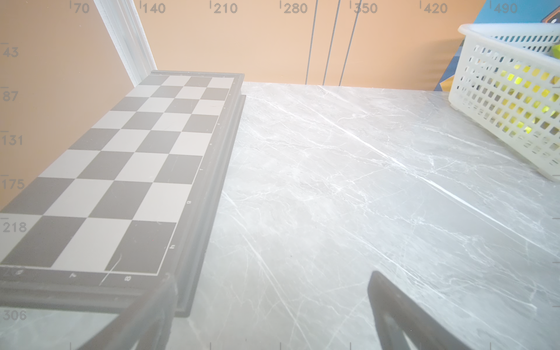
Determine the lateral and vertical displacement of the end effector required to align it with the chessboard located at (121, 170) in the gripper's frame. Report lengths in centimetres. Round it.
left: 14 cm and up: 1 cm

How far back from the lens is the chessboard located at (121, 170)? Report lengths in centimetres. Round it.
18 cm

